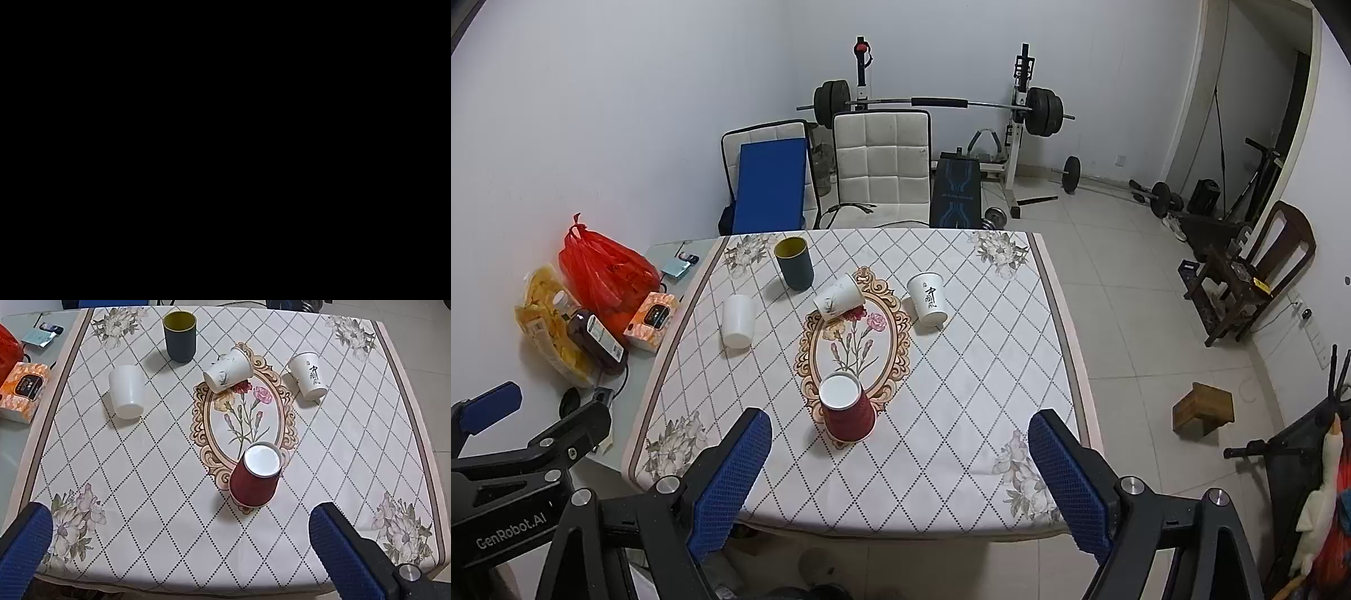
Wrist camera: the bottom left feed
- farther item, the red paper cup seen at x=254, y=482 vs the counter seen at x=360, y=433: counter
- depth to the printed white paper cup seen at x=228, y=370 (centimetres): 65.2
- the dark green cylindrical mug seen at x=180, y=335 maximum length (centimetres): 12.8
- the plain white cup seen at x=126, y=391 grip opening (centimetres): 7.8
